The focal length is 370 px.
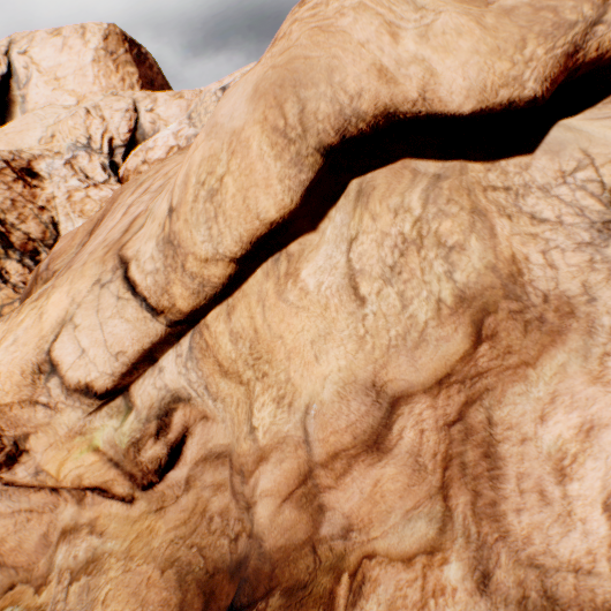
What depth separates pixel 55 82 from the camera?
59.2m

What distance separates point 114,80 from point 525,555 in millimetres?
74254

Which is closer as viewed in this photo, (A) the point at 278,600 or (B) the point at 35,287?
(A) the point at 278,600

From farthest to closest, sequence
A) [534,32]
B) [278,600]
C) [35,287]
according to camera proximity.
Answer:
[35,287], [278,600], [534,32]

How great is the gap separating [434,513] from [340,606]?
200 cm

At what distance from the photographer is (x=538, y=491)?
4.99 m

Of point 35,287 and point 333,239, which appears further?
point 35,287

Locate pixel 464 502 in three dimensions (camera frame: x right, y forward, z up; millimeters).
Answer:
(2531, 5763, -3113)

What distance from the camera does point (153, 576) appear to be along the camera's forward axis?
26.4 feet

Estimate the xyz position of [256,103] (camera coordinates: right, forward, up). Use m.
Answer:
(-0.76, 5.88, 3.23)

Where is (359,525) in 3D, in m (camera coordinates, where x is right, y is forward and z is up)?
(0.92, 6.18, -3.65)

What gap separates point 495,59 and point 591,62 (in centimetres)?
182

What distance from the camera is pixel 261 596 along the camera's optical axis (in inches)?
269

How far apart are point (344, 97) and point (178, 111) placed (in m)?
41.7

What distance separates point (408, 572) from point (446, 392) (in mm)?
2778

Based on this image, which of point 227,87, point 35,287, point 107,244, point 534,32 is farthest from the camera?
point 227,87

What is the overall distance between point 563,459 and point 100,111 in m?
46.6

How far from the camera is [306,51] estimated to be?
5715 millimetres

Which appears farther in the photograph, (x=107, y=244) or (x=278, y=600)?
(x=107, y=244)

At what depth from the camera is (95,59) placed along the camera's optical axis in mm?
58091

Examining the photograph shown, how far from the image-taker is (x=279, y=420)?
21.7 feet

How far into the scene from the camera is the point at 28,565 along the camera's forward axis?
29.8 feet

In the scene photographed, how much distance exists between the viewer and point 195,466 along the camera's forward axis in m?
7.83
